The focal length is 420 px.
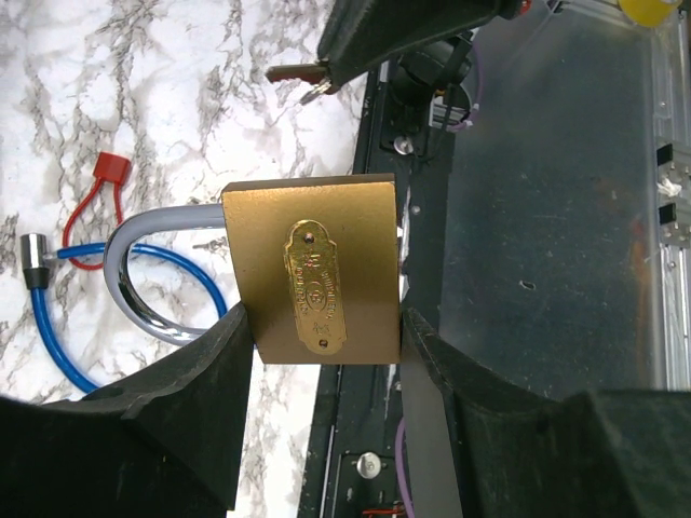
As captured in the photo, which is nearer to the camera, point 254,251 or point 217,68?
point 254,251

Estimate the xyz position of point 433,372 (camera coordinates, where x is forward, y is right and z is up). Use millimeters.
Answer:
(88, 18, -23)

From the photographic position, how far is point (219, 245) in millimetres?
525

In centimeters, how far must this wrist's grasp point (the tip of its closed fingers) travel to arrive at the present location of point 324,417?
40.5

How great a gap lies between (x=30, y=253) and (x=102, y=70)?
252 mm

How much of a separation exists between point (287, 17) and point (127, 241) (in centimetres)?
60.0

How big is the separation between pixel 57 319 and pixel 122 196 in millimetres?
158

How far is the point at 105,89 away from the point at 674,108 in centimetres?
93.5

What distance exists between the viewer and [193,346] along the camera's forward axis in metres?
0.103

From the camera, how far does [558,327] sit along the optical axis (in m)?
0.614

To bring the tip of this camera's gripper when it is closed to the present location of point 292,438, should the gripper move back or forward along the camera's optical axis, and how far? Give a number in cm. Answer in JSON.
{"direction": "forward", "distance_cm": 35.0}

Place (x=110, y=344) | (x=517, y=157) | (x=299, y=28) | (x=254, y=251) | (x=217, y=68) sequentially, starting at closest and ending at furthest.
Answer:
(x=254, y=251)
(x=110, y=344)
(x=217, y=68)
(x=299, y=28)
(x=517, y=157)

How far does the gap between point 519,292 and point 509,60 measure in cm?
38.9

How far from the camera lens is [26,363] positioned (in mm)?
452

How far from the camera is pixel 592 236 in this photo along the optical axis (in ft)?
2.171

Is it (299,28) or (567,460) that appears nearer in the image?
(567,460)

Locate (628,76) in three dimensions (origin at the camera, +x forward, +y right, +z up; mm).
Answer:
(755, 506, 340)

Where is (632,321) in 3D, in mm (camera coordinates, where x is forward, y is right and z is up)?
(647, 438, -88)

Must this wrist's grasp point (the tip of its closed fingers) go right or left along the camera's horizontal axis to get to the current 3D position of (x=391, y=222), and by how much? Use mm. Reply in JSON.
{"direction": "right", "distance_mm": 18}

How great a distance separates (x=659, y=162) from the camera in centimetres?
72.6

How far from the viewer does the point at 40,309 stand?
452mm

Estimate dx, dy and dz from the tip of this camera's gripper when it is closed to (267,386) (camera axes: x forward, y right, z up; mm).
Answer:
(355, -91, -128)

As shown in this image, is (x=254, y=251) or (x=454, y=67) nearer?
(x=254, y=251)

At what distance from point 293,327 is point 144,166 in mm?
474

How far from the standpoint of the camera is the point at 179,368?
0.294ft

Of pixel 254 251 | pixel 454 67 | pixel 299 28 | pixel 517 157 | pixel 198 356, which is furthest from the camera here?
pixel 517 157

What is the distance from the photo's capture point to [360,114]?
0.611m
